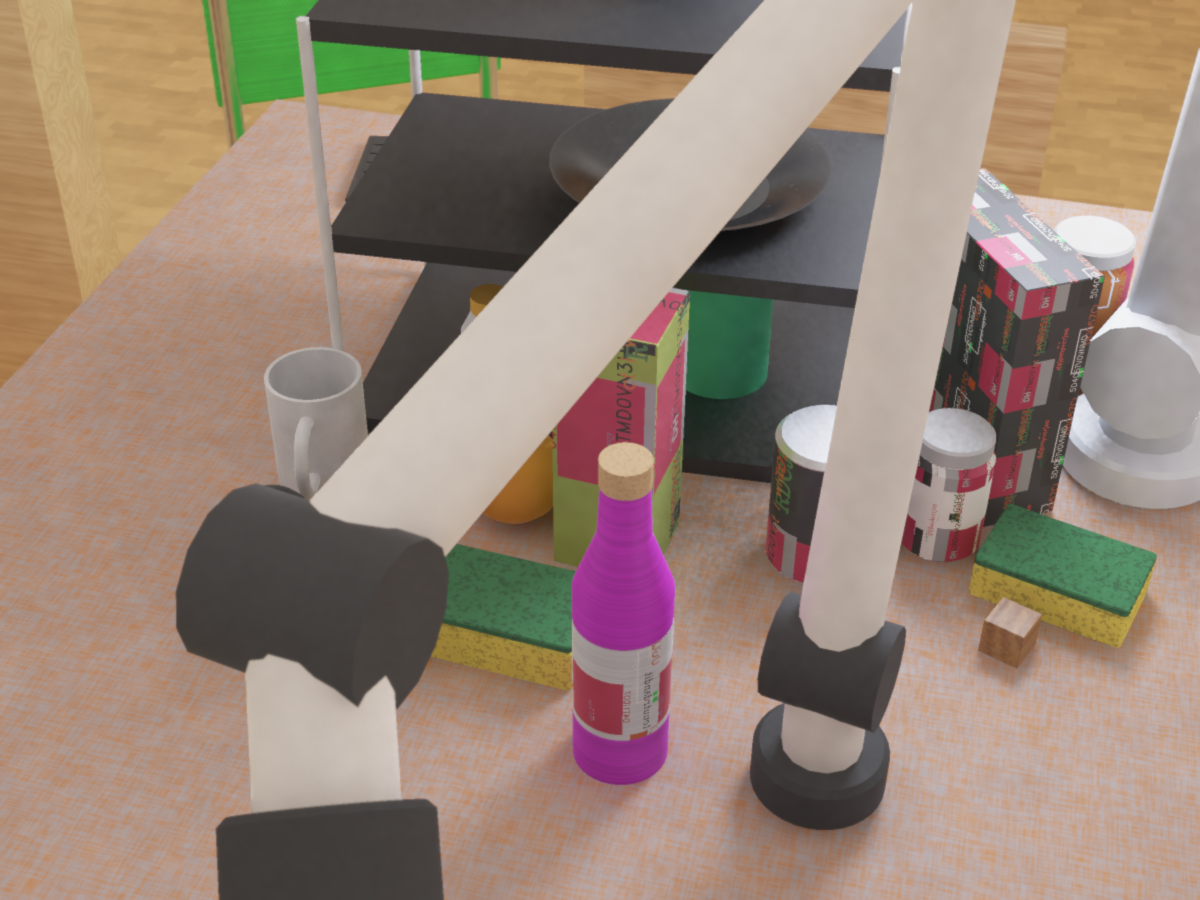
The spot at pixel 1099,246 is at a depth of 1250 millimeters.
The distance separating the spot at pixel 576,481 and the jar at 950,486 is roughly 257 millimeters.
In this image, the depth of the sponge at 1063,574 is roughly 1129 millimeters.
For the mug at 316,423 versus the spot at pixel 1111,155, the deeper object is the spot at pixel 1111,155.
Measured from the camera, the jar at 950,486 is 1142 millimeters away.
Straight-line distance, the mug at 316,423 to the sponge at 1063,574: 534 millimeters.
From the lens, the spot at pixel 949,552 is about 1178 millimeters away.
